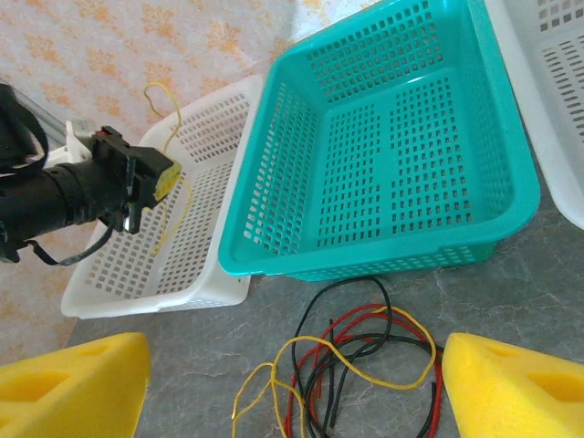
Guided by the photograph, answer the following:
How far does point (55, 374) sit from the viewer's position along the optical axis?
7.1 cm

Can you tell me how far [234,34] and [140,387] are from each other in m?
0.52

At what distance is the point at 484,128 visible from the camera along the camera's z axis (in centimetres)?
30.9

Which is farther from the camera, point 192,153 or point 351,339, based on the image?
point 192,153

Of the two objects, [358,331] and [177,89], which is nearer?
[358,331]

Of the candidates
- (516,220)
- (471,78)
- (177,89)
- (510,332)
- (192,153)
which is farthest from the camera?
(192,153)

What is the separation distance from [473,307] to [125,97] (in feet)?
2.08

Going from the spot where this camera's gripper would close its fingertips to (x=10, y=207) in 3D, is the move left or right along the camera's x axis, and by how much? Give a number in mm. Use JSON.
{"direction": "left", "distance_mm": 223}

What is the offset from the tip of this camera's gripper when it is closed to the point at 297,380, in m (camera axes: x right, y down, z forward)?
(0.002, 0.121, 0.245)

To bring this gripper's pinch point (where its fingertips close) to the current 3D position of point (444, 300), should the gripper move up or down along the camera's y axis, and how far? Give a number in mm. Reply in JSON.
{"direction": "down", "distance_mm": 39}

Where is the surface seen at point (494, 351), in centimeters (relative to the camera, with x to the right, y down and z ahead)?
(4.5, 3.0, 7.9)

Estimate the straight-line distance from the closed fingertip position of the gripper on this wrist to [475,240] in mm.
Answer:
169

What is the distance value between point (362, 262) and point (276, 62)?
357 mm

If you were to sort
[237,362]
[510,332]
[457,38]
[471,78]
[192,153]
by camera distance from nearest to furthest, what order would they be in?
1. [510,332]
2. [471,78]
3. [237,362]
4. [457,38]
5. [192,153]

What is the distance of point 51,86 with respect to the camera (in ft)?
2.08

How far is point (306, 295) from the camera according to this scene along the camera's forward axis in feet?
1.29

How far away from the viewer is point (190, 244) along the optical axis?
0.55 meters

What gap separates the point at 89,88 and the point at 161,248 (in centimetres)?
32.2

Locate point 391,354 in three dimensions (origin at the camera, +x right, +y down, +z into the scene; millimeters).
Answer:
(85, 122, 312)

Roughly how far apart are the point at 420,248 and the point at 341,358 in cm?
11.7

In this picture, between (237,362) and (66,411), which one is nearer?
(66,411)

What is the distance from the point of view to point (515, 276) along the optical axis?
0.29 metres

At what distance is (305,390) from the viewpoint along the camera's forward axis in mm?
323

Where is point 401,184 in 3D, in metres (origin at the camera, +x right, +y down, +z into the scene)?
(0.120, -0.036, 0.405)

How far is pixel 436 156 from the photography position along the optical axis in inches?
15.58

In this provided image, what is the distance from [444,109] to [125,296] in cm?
49.3

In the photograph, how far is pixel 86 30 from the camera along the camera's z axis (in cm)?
53.5
